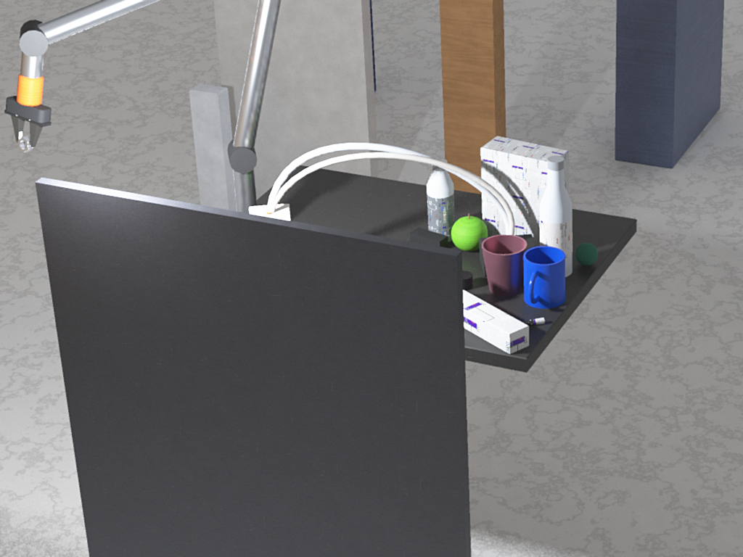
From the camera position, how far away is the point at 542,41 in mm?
6817

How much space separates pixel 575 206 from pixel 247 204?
2.096m

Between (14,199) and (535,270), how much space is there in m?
2.775

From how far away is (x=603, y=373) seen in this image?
15.788 feet

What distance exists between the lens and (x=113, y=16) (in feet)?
11.595

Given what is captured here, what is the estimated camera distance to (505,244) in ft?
11.765

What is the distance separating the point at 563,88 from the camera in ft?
21.114

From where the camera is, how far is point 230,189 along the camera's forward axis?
556.1 cm

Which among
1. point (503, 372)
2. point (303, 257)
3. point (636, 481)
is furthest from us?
point (503, 372)

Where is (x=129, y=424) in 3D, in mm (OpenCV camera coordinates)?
(-428, 259, 3431)

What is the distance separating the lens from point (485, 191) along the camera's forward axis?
3.625 metres

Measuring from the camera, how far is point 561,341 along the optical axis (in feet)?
16.277

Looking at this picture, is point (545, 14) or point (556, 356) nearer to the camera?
point (556, 356)

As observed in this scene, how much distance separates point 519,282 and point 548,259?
0.068 meters

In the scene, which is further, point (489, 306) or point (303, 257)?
point (489, 306)

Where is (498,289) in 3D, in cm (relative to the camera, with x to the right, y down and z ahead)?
(23.4, 1.9, 355.7)

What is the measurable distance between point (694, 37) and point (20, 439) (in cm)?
240.9

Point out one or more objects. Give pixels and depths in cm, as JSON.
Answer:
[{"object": "bottle", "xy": [440, 201], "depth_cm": 372.5}]
